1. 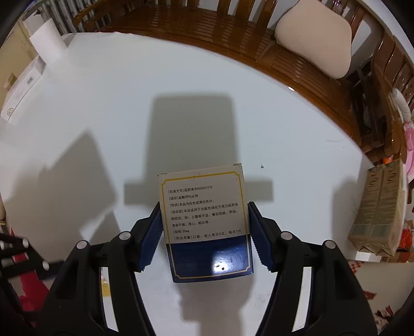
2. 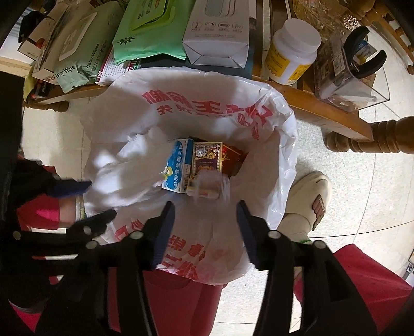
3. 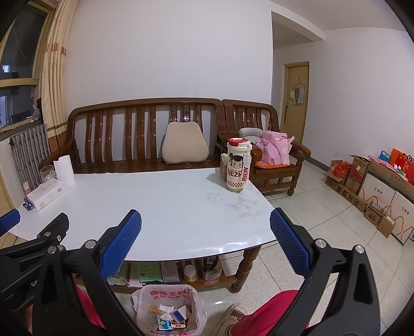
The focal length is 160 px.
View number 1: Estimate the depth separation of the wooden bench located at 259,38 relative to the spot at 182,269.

47.1 centimeters.

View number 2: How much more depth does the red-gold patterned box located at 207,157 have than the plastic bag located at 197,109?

11.2 centimeters.

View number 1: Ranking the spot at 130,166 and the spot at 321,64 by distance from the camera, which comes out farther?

The spot at 321,64.

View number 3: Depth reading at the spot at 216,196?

57.6 centimeters.

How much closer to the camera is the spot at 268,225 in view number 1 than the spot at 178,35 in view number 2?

4.5 centimeters.

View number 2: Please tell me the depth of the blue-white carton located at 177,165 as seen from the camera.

31.8 centimeters.

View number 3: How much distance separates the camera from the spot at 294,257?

7.5 centimeters.

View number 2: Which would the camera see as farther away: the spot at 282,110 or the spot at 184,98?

The spot at 184,98.

